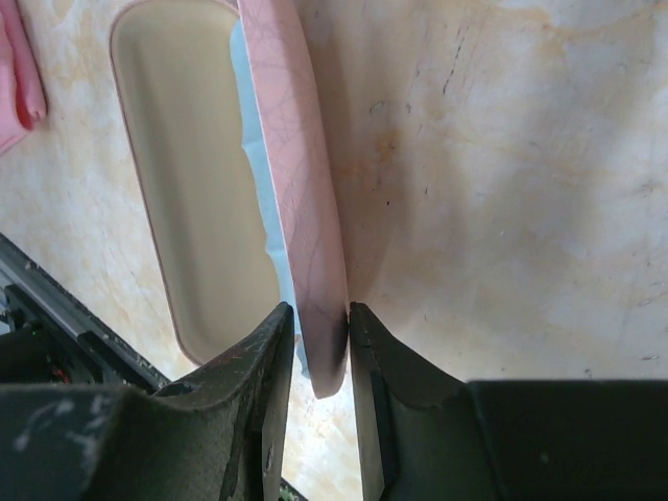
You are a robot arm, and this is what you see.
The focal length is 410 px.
Input: how much behind the spot at [285, 21] is the spot at [169, 76]
A) 18.8 cm
B) 4.8 cm
C) 9.5 cm
Output: B)
Input: depth of the tray @ [198, 177]
A) 9.8 cm
B) 18.6 cm
C) 2.7 cm
D) 5.1 cm
Output: B)
Input: For this image, is the spot at [359, 482] less than 11 cm away from the camera?
A) Yes
B) No
Output: B)
Input: Camera distance of the spot at [277, 430]?
A) 9.9 cm
B) 5.2 cm
C) 2.7 cm
Output: A)
Input: For the spot at [576, 91] and the spot at [37, 72], which is farther from the camera?
A) the spot at [576, 91]
B) the spot at [37, 72]
Output: B)
Input: Could you estimate how far the spot at [41, 43] is from the camera?
A) 57.7 cm
B) 29.4 cm
Output: B)
Input: If I drew a straight line from the spot at [169, 76] to the spot at [576, 91], how long would it be?
A) 15.4 cm
B) 26.4 cm
Output: A)
